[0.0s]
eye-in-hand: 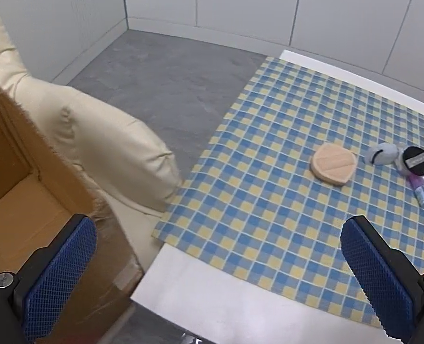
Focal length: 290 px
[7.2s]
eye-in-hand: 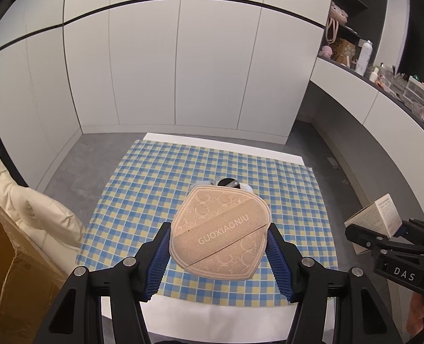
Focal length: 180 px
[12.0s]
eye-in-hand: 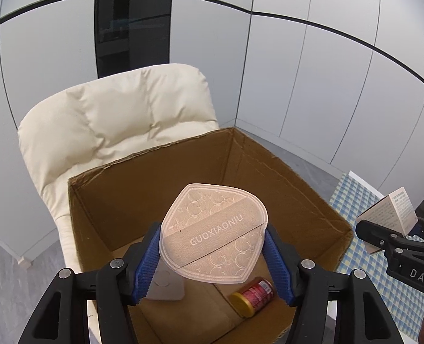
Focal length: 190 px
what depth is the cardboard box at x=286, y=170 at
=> approx. 27.9cm
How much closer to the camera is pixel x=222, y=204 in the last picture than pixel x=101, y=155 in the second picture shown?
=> 101.8cm
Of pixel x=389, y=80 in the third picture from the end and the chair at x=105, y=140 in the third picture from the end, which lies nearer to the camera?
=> the chair at x=105, y=140 in the third picture from the end
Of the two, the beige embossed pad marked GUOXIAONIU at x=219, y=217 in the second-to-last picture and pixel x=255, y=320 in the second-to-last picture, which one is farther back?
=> pixel x=255, y=320 in the second-to-last picture
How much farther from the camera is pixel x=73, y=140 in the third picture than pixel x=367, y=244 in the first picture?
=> 22.9cm
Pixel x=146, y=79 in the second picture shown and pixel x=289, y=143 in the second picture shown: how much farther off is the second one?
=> approx. 41.7cm
